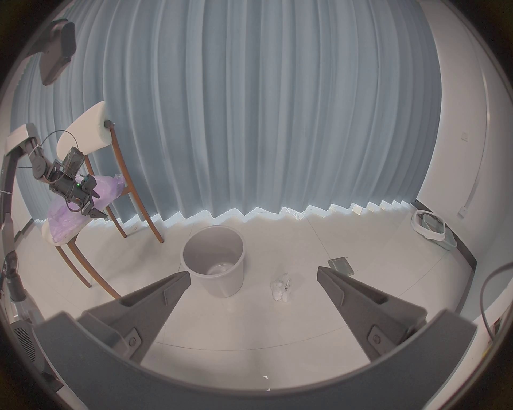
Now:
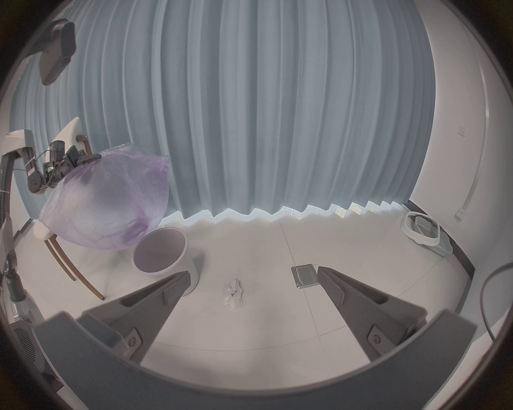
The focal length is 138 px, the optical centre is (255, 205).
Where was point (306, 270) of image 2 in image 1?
[341, 262]
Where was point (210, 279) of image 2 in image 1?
[252, 276]
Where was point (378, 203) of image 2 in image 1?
[390, 202]
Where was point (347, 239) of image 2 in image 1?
[368, 234]
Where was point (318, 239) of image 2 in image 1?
[345, 234]
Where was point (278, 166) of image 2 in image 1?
[310, 167]
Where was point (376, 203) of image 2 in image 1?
[389, 202]
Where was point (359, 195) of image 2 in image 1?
[375, 195]
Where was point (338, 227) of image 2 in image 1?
[359, 223]
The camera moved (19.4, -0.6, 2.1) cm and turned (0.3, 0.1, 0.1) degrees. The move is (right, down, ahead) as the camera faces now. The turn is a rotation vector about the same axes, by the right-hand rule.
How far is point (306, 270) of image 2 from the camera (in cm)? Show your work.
Match in image 1: (341, 262)
Lens distortion: too large to triangulate
Depth ≈ 58.5 cm
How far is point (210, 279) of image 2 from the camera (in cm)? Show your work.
Match in image 1: (252, 276)
Lens distortion: too large to triangulate
Depth ≈ 57.1 cm
